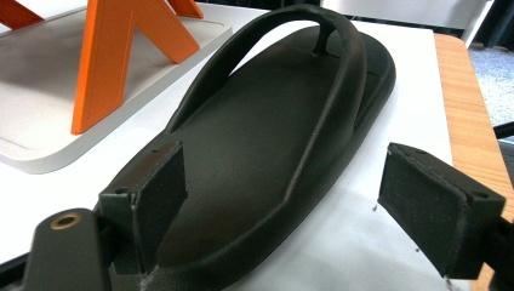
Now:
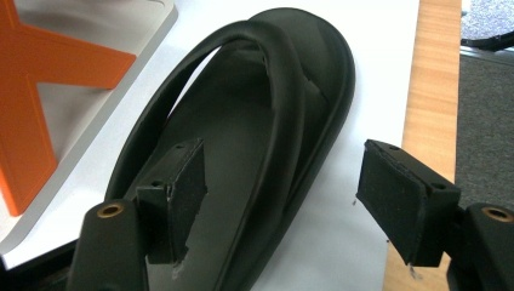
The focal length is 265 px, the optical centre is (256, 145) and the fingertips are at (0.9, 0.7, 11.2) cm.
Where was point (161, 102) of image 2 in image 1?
[228, 52]
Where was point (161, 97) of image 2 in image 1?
[229, 47]
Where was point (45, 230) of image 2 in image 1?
[90, 161]
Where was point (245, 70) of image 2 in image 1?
[299, 56]
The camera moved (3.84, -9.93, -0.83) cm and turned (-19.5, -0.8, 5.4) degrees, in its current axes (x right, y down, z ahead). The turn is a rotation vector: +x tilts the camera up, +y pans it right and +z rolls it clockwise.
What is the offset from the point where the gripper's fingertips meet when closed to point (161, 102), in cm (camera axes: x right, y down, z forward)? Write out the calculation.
Match in image 1: (228, 52)
Lens distortion: small
Corrected for the turn = (228, 52) rotated by (19.5, 0.8, -5.4) degrees = (211, -64)
Disparity in y = -64 - 102 = -166 px
Pixels from centre = -64 - 145 = -209 px
Depth = (focal length × move down - pixels from centre × move ahead) / disparity = (265 × (-9.93) - (-209) × (-0.83)) / (-166) = (-2631.45 - 173.47) / (-166) = -2804.92 / (-166) = 16.9 cm
Right of the camera = (x - centre x) × depth / focal length = (161 - 256) × 16.9 / 265 = -6.1 cm
Down from the camera = (y - centre y) × depth / focal length = (102 - 145) × 16.9 / 265 = -2.7 cm
From the fingertips = (right, down, depth) - fingertips = (-6.1, -2.7, 16.9) - (0.9, 0.7, 11.2) = (-7.0, -3.4, 5.7) cm
Between the fingers? no
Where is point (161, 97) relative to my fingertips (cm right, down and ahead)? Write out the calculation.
Match in image 1: (229, 47)
Lens distortion: small
Corrected for the turn = (229, 47) rotated by (19.5, 0.8, -5.4) degrees = (211, -71)
Disparity in y = -71 - 97 = -168 px
Pixels from centre = -71 - 145 = -216 px
Depth = (focal length × move down - pixels from centre × move ahead) / disparity = (265 × (-9.93) - (-216) × (-0.83)) / (-168) = (-2631.45 - 179.28) / (-168) = -2810.73 / (-168) = 16.7 cm
Right of the camera = (x - centre x) × depth / focal length = (161 - 256) × 16.7 / 265 = -6.0 cm
Down from the camera = (y - centre y) × depth / focal length = (97 - 145) × 16.7 / 265 = -3.0 cm
From the fingertips = (right, down, depth) - fingertips = (-6.0, -3.0, 16.7) - (0.9, 0.7, 11.2) = (-6.9, -3.7, 5.5) cm
Between the fingers? no
